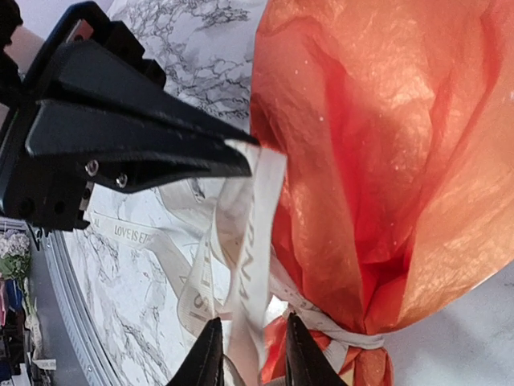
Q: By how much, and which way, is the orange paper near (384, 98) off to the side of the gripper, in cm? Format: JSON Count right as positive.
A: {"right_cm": 5.7}
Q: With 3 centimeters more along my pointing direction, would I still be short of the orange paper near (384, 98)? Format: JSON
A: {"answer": true}
